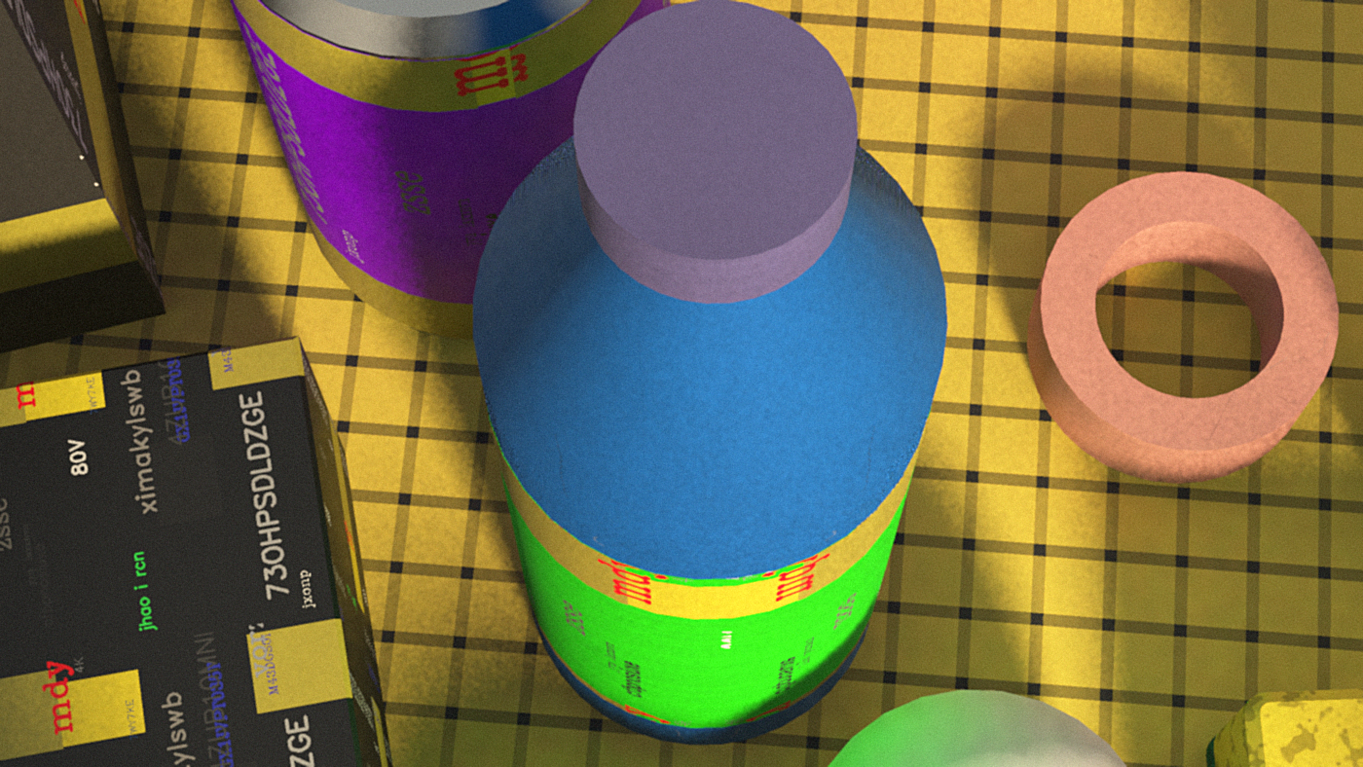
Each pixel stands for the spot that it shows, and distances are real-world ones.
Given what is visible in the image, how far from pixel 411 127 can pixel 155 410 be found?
0.201 ft

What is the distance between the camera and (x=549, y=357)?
1.045 feet

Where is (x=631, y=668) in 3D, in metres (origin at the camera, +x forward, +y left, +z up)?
(0.404, 0.008, -0.043)

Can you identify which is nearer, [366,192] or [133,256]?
[366,192]

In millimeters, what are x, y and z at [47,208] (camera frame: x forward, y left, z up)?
(422, 100, 27)

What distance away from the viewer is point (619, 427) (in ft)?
1.04

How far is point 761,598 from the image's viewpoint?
0.36 meters

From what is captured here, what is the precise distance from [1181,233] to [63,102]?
7.50 inches

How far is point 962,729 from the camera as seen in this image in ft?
1.32

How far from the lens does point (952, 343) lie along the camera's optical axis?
473 millimetres

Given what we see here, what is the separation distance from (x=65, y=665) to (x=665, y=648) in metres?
0.09

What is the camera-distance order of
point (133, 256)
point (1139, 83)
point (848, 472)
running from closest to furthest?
1. point (848, 472)
2. point (133, 256)
3. point (1139, 83)

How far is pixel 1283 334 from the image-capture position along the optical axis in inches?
17.86

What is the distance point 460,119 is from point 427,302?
0.08 metres

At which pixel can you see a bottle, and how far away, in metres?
(708, 375), 0.306 metres

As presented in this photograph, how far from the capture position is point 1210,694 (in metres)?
0.45

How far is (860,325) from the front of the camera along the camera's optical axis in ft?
1.03

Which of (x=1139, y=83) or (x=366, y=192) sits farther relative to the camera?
(x=1139, y=83)
